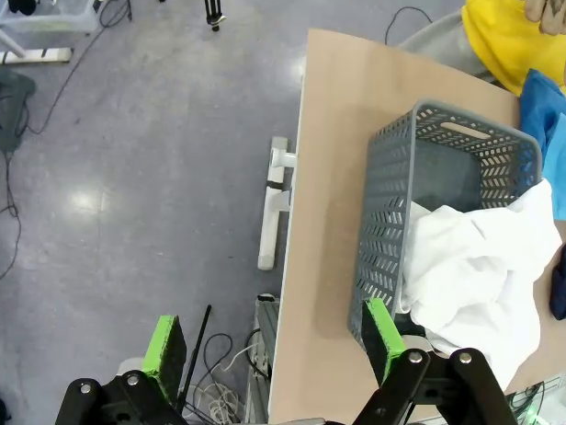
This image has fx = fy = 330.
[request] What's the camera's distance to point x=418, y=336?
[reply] Around 44.9 centimetres.
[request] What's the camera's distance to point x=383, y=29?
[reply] Around 136.4 centimetres.
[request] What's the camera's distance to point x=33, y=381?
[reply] Around 113.8 centimetres.
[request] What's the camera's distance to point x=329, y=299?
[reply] Around 42.9 centimetres.
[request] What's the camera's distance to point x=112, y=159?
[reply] Around 119.0 centimetres.
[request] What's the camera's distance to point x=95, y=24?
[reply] Around 112.5 centimetres.
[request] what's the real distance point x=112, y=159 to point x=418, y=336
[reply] Around 121.7 centimetres.
